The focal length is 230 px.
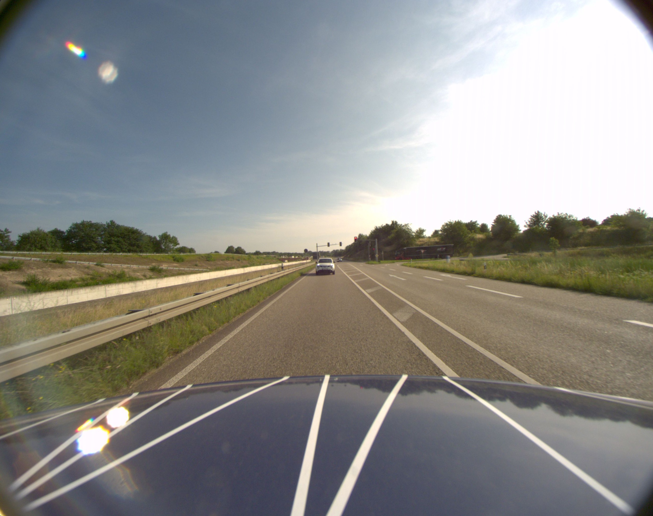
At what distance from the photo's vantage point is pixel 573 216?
69.8 m

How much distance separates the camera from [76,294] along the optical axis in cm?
2956

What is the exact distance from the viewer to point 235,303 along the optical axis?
7647 millimetres

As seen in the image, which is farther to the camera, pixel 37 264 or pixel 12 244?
pixel 12 244

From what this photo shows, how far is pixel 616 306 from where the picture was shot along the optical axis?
6977mm

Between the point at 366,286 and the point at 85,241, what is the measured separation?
102m

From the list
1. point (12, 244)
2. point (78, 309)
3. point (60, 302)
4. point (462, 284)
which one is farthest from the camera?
point (12, 244)

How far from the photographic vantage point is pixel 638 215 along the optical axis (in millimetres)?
64760

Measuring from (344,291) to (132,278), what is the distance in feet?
164

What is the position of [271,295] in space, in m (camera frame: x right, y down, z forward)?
(-2.43, 1.50, 9.97)

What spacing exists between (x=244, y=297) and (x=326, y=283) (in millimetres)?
6597

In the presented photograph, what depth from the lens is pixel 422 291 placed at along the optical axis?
408 inches

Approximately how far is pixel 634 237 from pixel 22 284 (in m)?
135

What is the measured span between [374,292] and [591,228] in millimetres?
102934

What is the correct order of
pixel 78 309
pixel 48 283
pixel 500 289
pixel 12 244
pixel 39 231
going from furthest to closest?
1. pixel 39 231
2. pixel 12 244
3. pixel 48 283
4. pixel 78 309
5. pixel 500 289

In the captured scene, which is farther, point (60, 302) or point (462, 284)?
point (60, 302)

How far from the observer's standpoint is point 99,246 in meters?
76.7

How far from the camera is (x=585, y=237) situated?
227ft

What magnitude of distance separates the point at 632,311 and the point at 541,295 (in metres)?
2.44

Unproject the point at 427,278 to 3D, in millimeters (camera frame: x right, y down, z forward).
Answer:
(7021, 1250, 16137)

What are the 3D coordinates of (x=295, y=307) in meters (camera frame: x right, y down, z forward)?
(-1.13, 1.63, 8.04)

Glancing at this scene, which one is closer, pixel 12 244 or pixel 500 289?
pixel 500 289

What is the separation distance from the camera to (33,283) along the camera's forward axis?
3341 cm
